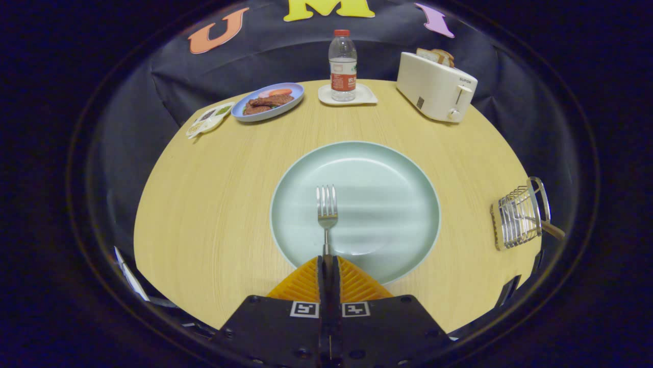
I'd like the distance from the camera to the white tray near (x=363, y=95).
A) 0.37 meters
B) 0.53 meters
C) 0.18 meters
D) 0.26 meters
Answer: A
